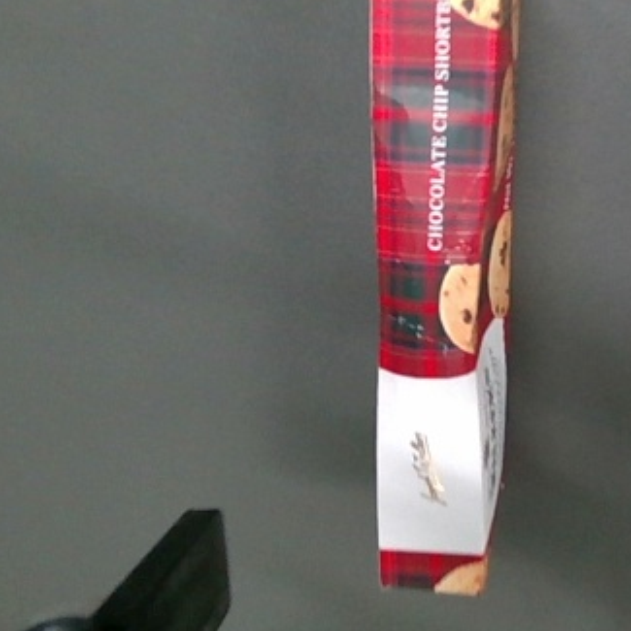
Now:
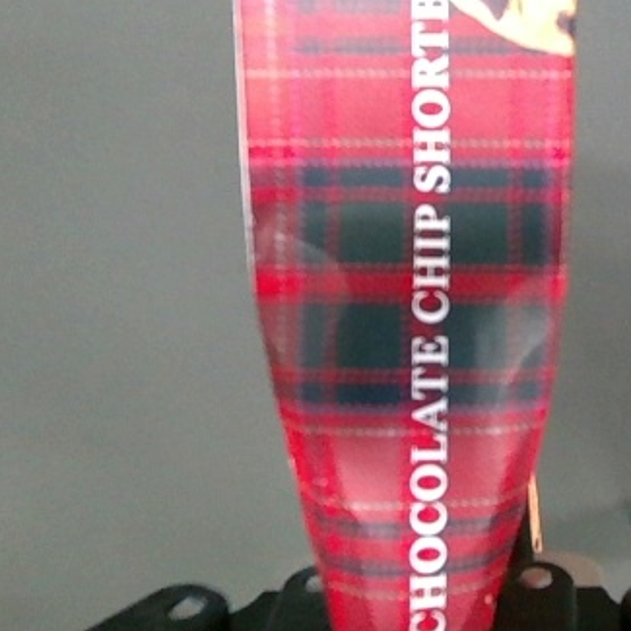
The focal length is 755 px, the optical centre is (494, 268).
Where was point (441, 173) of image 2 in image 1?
moved
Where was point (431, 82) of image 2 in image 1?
moved
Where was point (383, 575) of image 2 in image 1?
moved
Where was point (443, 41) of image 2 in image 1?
moved
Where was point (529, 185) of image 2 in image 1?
moved
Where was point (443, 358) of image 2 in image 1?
moved
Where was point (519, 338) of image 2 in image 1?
moved
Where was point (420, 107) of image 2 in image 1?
moved
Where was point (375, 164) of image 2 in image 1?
moved
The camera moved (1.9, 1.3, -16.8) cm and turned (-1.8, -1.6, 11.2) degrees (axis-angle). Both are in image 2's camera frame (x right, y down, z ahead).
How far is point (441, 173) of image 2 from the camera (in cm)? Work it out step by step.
Match in image 1: it moved, so can't triangulate
Depth by eye ~ 7.6 cm
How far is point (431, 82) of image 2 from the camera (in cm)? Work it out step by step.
Match in image 1: it moved, so can't triangulate
Depth by eye ~ 7.5 cm
